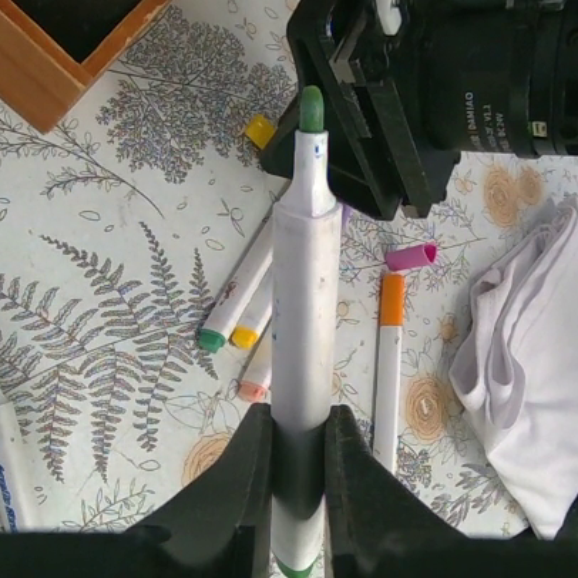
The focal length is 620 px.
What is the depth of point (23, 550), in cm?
3.4
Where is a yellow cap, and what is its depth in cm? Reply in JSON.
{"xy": [259, 130], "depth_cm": 30.9}
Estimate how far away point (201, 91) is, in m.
0.29
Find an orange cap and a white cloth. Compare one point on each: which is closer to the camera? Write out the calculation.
Orange cap: pixel (393, 281), depth ≈ 35.6 cm
White cloth: pixel (570, 316), depth ≈ 43.6 cm
Compare the depths: 35.6 < 43.6
Closer to the camera: orange cap
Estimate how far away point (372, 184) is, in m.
0.25
